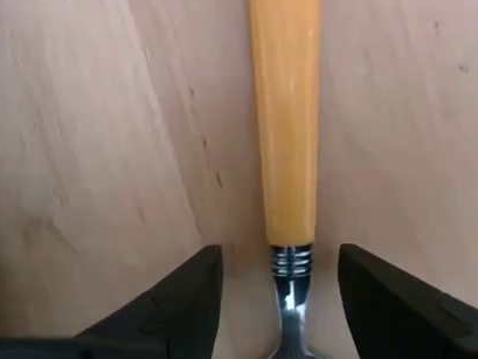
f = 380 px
1. Determine where the orange handle lies with respect to the gripper's fingertips, reporting x, y, z in centimetres with camera axes x right, y down, z forward.
[-0.1, -6.1, -2.7]
